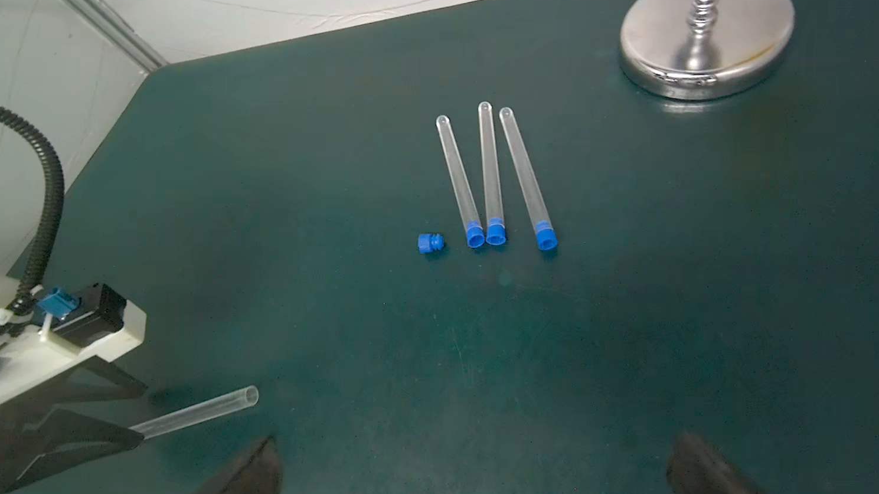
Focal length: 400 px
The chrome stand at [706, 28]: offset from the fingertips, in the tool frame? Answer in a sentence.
The fingertips will meet the chrome stand at [706, 28] after a gripper-frame move of 8.2 inches to the right, 3.2 inches up and 13.4 inches forward.
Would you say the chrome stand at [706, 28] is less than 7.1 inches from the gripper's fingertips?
No
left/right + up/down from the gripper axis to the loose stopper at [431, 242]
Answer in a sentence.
To line the gripper up with the loose stopper at [431, 242] in its own frame, it should move 1.5 inches to the left and 3.1 inches down.
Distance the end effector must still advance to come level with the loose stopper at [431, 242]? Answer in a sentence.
The forward distance from the fingertips along the approach axis to the loose stopper at [431, 242] is 10.0 inches.
